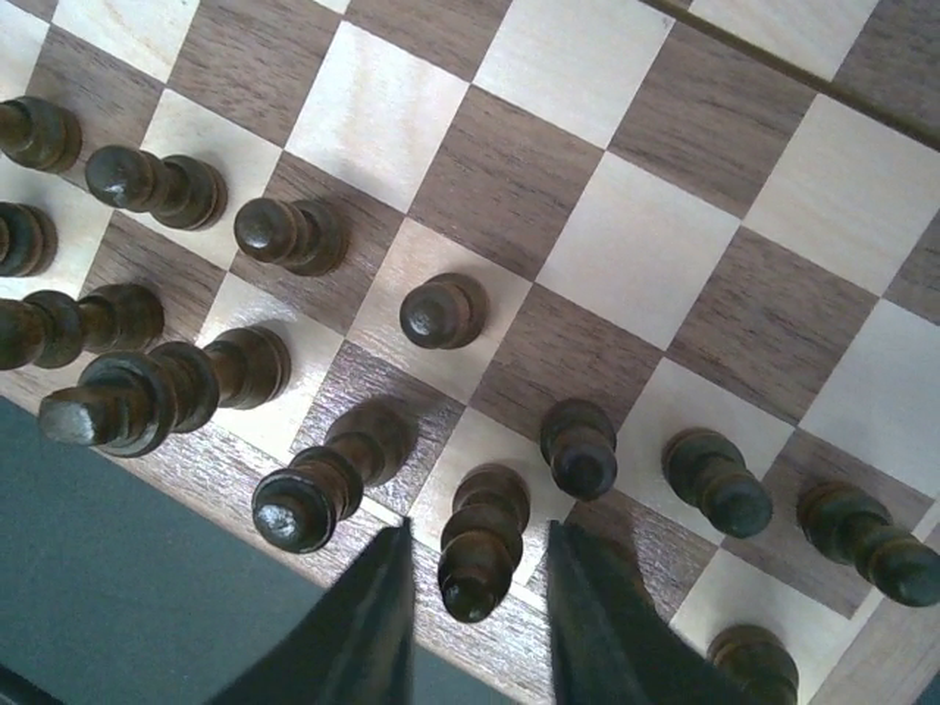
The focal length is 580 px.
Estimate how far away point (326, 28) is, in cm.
11.9
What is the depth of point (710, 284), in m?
0.115
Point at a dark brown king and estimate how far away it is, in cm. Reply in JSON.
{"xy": [132, 400], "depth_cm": 8.1}
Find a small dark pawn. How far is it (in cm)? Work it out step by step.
Pixel: (178, 190)
Edges: (85, 177), (226, 199)
Span in the image = √((226 − 85)² + (199 − 177)²) = 143 px
Real span ≈ 2.8 cm
Distance = focal length × real span / span in the image = 580 × 2.8 / 143 = 11.4 cm
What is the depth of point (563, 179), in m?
0.117
